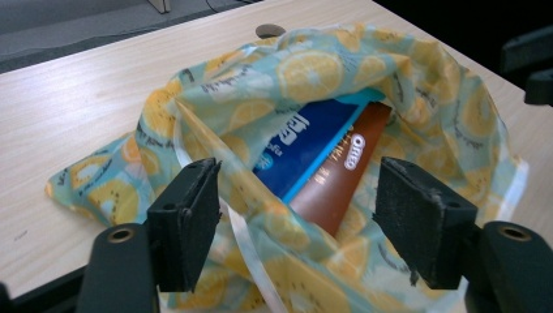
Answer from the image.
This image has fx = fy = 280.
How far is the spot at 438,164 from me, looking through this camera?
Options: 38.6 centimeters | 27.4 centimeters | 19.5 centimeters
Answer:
27.4 centimeters
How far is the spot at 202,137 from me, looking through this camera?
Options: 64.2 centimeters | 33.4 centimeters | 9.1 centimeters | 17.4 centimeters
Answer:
17.4 centimeters
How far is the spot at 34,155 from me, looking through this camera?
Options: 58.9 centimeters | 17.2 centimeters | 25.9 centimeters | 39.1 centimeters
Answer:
25.9 centimeters
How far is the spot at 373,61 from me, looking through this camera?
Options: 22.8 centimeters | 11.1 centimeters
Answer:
22.8 centimeters
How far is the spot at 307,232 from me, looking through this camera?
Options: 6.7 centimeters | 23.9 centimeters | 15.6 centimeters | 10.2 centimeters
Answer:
15.6 centimeters
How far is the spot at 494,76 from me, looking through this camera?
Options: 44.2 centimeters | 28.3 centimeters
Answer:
44.2 centimeters
